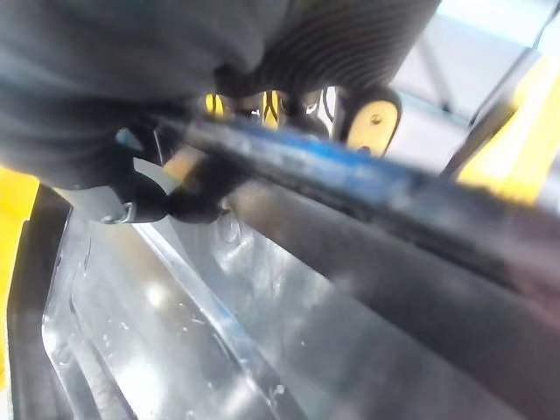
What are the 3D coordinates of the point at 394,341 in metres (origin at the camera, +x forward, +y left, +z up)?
(0.062, -0.029, -0.029)

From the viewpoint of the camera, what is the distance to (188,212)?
0.090 metres

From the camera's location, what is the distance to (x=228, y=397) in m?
0.106

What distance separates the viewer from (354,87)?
61 millimetres

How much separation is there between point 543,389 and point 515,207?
3.4cm

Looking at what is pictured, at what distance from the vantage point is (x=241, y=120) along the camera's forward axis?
71 millimetres

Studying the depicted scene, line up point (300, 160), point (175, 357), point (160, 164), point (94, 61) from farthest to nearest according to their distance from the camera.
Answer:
point (175, 357) > point (160, 164) > point (300, 160) > point (94, 61)

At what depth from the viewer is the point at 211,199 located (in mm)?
82

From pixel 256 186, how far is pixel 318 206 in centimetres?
1.9

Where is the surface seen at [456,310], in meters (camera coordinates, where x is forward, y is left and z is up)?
(0.049, -0.034, -0.017)

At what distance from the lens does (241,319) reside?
0.105 metres

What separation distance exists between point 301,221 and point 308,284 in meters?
0.022

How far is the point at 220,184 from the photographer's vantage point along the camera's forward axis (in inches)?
3.12

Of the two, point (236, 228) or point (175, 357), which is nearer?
point (236, 228)

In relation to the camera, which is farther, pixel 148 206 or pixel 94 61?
pixel 148 206

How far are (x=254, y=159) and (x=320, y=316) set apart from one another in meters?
0.048

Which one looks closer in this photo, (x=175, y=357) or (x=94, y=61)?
(x=94, y=61)

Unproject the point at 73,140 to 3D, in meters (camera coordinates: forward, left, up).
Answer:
(0.045, 0.034, 0.014)

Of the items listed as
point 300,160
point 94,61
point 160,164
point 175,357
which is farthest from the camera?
point 175,357

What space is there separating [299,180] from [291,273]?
3.2 centimetres

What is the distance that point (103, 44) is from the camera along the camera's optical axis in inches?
1.29

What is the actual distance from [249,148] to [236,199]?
16 millimetres

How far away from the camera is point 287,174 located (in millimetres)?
64
